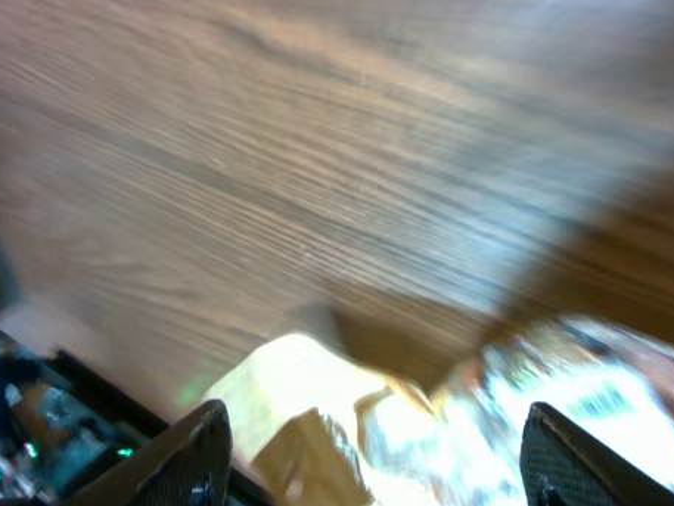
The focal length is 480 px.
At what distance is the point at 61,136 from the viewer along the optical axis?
293 mm

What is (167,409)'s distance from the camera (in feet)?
1.414

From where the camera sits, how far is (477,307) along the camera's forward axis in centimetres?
18.3

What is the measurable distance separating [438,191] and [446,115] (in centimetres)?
2.7

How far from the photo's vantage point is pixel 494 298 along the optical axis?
0.578ft

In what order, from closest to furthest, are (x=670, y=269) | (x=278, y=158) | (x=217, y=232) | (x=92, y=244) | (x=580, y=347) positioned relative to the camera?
(x=670, y=269) → (x=580, y=347) → (x=278, y=158) → (x=217, y=232) → (x=92, y=244)

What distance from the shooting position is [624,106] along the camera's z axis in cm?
12.1

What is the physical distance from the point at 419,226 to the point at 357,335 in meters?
0.076

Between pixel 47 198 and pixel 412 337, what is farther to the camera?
pixel 47 198

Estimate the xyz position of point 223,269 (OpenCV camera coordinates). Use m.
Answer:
(-0.062, 0.009, 0.269)

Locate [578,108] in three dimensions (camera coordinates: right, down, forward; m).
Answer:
(0.067, -0.040, 0.127)

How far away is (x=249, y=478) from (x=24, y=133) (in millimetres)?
305

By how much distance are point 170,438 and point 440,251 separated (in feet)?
0.408

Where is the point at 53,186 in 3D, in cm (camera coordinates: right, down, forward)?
(-18.9, -4.5, 33.3)

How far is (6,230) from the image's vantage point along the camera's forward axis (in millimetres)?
425

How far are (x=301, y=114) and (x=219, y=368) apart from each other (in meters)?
0.212

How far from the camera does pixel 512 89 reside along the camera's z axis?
135mm

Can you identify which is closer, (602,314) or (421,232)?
(602,314)

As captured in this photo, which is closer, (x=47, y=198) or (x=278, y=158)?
(x=278, y=158)

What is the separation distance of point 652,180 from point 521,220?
40mm

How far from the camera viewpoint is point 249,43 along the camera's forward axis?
18.0 centimetres

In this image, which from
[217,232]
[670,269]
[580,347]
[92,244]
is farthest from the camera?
[92,244]

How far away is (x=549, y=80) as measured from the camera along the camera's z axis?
5.05 inches
